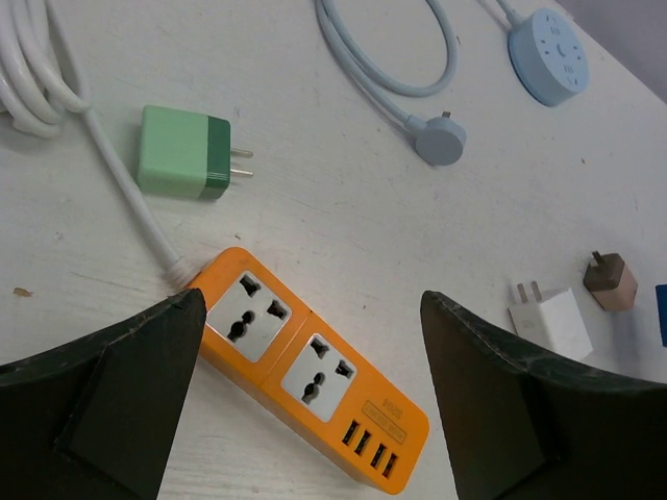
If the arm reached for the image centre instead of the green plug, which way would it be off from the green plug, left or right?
right
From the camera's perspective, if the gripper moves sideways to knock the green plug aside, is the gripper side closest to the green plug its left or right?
left
